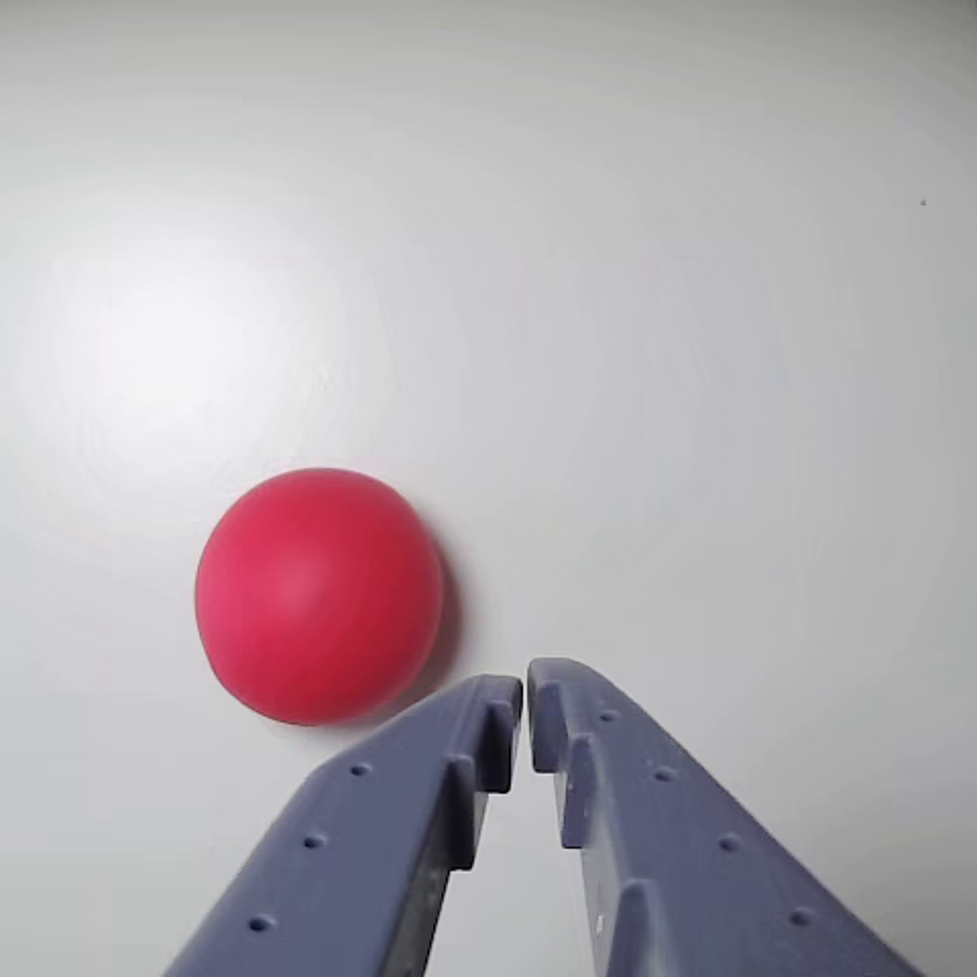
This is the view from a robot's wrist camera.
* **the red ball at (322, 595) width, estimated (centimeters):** 5.7
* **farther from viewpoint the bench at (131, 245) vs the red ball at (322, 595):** bench
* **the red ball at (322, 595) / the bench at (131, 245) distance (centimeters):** 13.3
